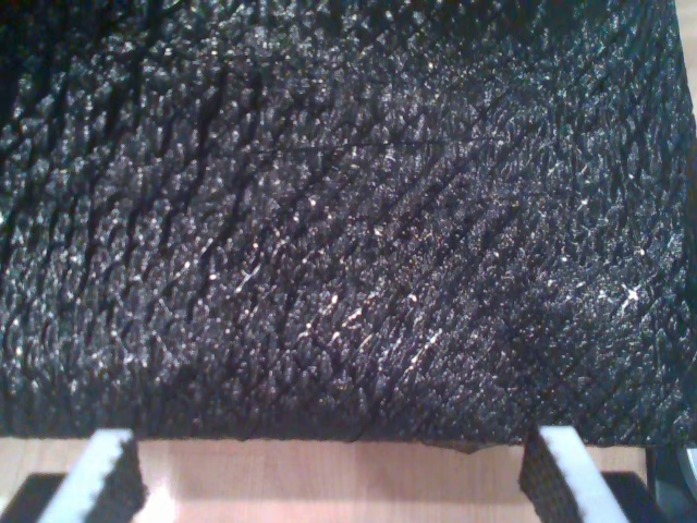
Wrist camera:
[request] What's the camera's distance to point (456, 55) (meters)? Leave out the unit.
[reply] 0.270
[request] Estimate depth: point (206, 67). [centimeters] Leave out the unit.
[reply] 24.4
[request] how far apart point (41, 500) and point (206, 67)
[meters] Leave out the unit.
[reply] 0.174
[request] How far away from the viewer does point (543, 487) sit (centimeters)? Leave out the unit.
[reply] 11.5
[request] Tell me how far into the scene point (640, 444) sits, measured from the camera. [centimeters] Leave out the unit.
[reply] 24.3
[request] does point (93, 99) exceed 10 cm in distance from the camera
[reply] yes
